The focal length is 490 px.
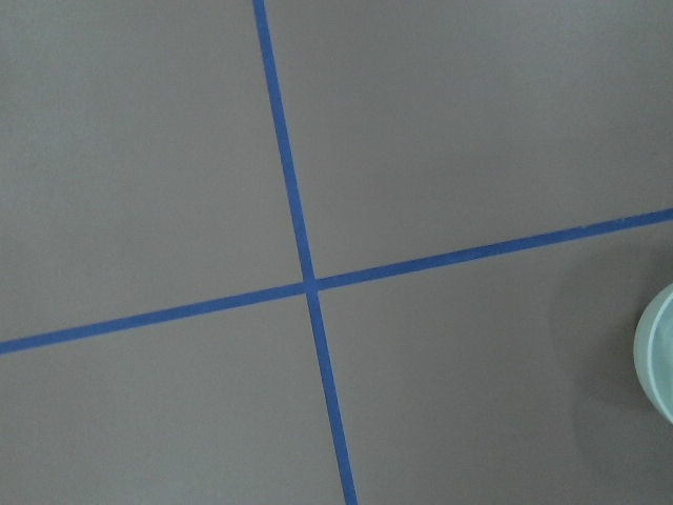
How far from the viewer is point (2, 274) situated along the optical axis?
0.43m

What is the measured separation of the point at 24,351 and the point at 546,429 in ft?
1.47

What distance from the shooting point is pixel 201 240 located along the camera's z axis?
426mm

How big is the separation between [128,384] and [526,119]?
413 mm

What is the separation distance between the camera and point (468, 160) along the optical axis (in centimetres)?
42.6

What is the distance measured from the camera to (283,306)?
1.366 ft

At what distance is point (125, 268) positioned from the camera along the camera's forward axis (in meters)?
0.42

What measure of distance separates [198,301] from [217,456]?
0.431 feet

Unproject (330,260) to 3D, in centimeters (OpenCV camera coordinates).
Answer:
(-0.5, 0.4, 41.9)

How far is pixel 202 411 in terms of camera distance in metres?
0.41

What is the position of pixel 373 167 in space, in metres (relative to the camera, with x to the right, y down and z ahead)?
(0.032, -0.077, 0.428)

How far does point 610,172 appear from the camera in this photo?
16.69 inches

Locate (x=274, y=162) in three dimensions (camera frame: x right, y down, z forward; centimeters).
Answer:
(-5.4, -8.1, 42.5)

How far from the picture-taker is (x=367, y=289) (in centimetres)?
41.8

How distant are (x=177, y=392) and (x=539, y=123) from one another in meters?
0.39

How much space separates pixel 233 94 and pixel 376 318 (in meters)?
0.23

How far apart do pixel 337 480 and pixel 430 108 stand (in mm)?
325

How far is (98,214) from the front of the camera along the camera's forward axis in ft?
1.41
